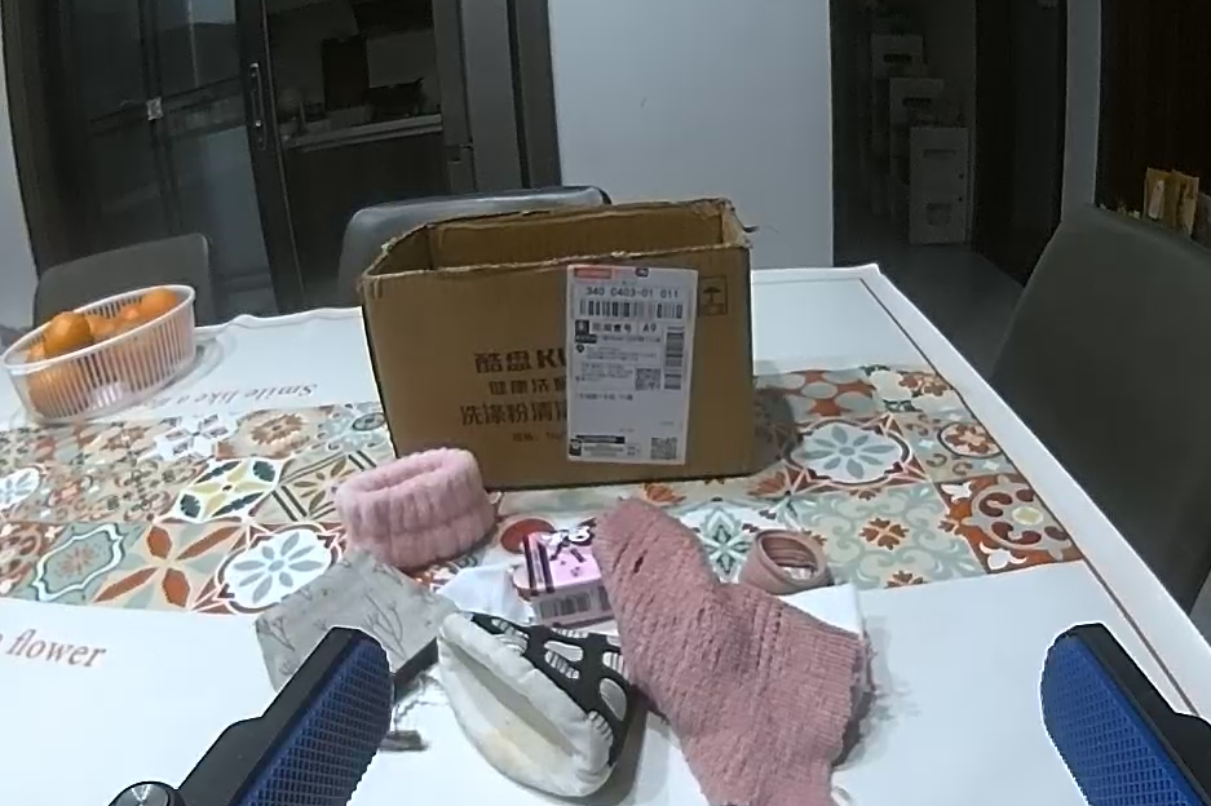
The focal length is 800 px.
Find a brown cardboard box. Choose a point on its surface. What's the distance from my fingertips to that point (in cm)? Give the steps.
Where the fingertips would meet: pixel (721, 618), depth ≈ 12.9 cm
Brown cardboard box: pixel (462, 299), depth ≈ 43.6 cm
Ahead = object depth - fingertip depth = 43.6 - 12.9 = 30.7 cm
Right of the fingertips ≈ -14.5 cm
Down from the fingertips ≈ -9.4 cm
Straight-line distance = √(ahead² + right² + down²) = √(30.7² + (-14.5)² + (-9.4)²) = 35.2 cm
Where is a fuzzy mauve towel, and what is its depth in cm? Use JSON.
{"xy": [756, 683], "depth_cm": 30.2}
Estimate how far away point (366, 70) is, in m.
3.477
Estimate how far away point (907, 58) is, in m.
3.782
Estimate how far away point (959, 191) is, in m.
3.607
